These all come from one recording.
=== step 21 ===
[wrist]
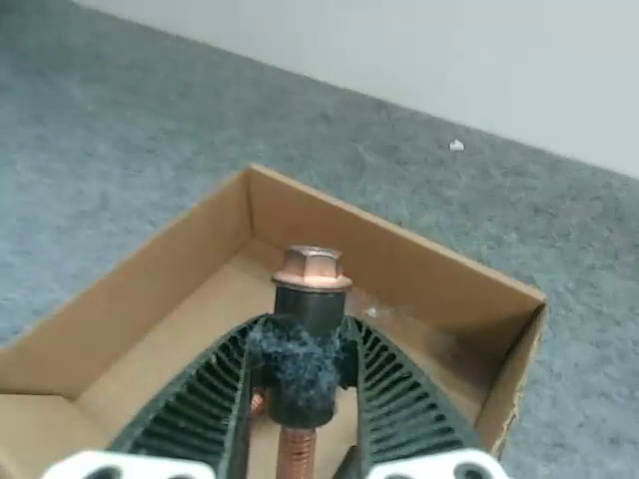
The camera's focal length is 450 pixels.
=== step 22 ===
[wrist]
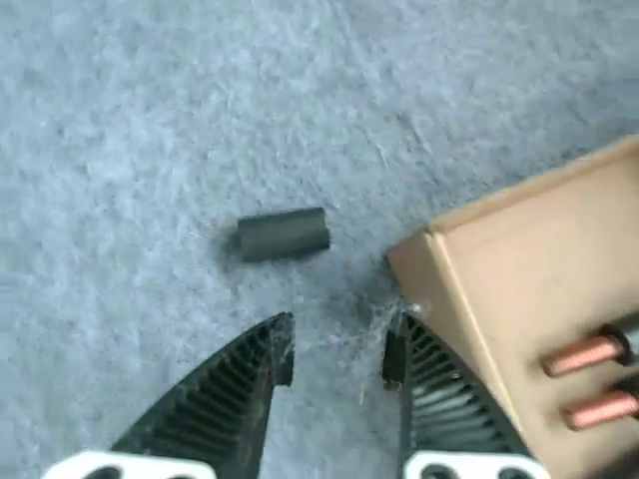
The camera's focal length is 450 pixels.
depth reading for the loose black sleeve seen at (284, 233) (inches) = 6.6
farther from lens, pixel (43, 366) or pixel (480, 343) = pixel (43, 366)
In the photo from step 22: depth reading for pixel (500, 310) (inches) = 7.3
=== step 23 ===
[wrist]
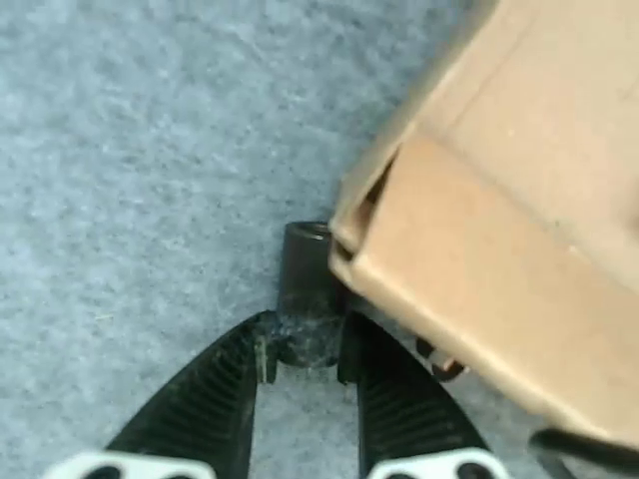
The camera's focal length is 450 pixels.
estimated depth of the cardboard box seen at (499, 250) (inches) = 3.4
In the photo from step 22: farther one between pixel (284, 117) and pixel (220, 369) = pixel (284, 117)
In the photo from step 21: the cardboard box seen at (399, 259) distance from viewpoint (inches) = 8.1
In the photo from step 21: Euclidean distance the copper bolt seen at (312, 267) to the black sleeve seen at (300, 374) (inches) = 1.0
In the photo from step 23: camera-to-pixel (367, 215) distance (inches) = 2.8
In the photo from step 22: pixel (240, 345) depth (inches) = 4.3
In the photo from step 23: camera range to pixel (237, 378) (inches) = 3.9
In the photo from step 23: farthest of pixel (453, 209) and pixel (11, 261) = pixel (11, 261)
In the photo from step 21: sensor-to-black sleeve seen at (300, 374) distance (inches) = 4.1
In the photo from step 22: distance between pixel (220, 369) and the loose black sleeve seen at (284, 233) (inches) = 3.0
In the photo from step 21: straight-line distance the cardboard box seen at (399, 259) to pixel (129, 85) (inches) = 11.9
